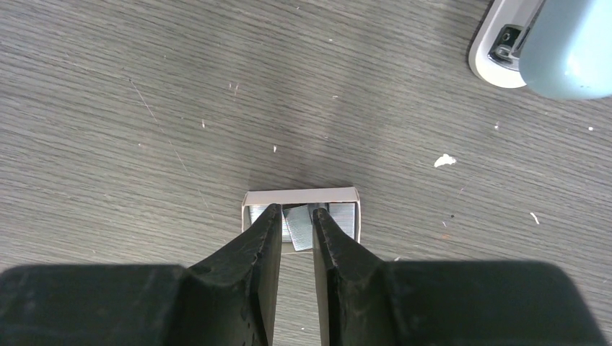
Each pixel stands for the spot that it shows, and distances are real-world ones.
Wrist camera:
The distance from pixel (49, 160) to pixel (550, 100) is 23.7 cm.
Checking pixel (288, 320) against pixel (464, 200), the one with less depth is pixel (464, 200).
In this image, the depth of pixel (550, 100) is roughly 14.0 cm.
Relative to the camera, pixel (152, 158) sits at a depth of 15.0 cm.
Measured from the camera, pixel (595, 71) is 8.6 cm away.
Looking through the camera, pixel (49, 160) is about 15.0 cm away.
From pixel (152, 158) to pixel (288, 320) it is 12.9 cm.
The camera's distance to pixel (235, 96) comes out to 13.8 cm.
